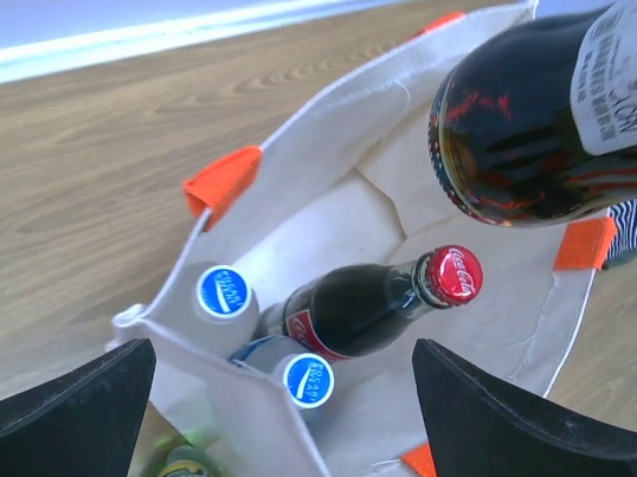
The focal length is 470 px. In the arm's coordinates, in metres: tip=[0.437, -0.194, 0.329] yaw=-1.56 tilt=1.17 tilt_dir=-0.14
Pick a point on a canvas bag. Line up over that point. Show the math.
Canvas bag: at (393, 176)
Spot straight below the gripper: (238, 367)
Error right in the picture ≈ 0.189 m
Error up in the picture ≈ 0.216 m
Picture right, in the arm's axes = (cos(yaw), sin(yaw)) = (cos(-1.56), sin(-1.56)) = (0.011, -1.000)
Picture up, in the arm's axes = (-sin(yaw), cos(yaw)) = (1.000, 0.011)
Move = error right × picture right + error up × picture up = 0.189 × (0.011, -1.000) + 0.216 × (1.000, 0.011) = (0.218, -0.187) m
Target = tip + move = (0.437, -0.194) + (0.218, -0.187) = (0.655, -0.381) m
Length of the move = √(0.218² + (-0.187)²) = 0.287 m
Lined up before moving (within 0.02 m)? 0.287 ≥ 0.02, so no
